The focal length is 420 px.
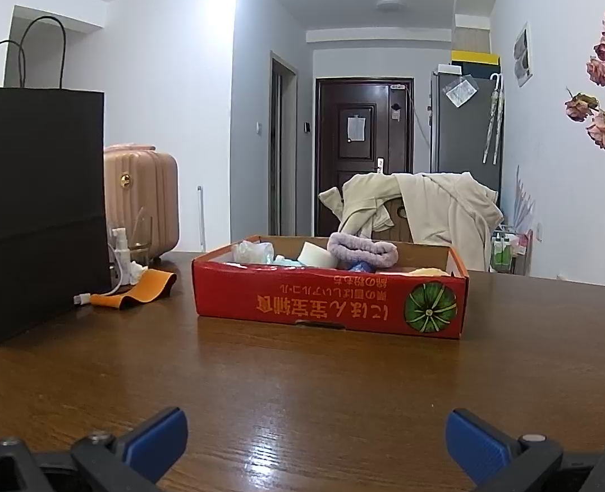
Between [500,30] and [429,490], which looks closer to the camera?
[429,490]

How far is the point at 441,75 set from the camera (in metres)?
2.894

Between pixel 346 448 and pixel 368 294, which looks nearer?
pixel 346 448

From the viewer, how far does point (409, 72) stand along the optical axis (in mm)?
4518

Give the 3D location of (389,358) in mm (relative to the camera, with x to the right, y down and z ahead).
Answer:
(84, 107, 386)

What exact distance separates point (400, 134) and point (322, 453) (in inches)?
190.56

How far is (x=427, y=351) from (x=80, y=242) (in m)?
0.499

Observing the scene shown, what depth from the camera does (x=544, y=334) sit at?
44.3cm

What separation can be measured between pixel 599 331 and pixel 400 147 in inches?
178.85

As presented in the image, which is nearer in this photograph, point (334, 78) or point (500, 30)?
point (500, 30)

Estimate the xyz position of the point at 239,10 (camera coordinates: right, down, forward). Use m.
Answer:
(-0.497, -1.875, 2.893)

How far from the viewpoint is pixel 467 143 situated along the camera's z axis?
295.7cm

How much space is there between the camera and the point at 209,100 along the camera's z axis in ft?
9.747

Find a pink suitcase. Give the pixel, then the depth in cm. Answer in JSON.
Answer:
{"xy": [143, 201], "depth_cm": 77.4}

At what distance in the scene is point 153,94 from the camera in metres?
3.080

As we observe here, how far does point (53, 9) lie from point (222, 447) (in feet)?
12.181

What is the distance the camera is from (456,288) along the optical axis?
1.371 feet

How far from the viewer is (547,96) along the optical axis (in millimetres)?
1650
